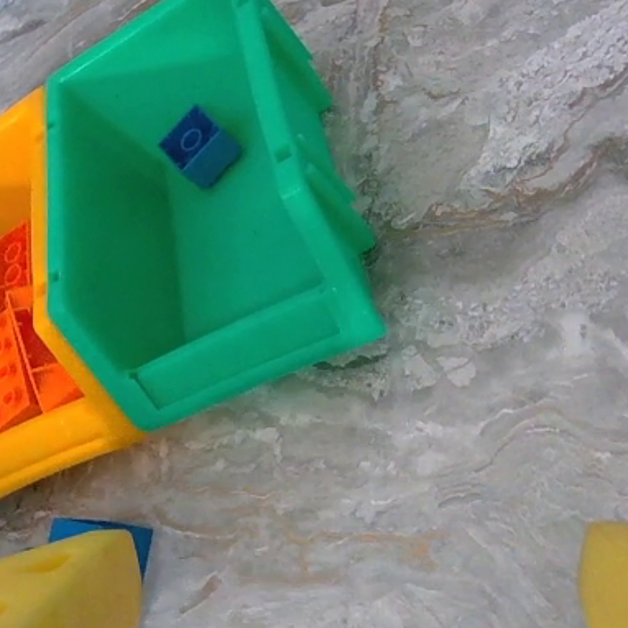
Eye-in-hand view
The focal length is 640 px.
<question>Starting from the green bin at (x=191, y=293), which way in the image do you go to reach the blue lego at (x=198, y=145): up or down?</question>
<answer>up</answer>
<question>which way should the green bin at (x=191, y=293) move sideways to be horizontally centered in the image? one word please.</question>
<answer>right</answer>
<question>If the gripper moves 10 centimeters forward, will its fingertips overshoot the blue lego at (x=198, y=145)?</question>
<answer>no</answer>
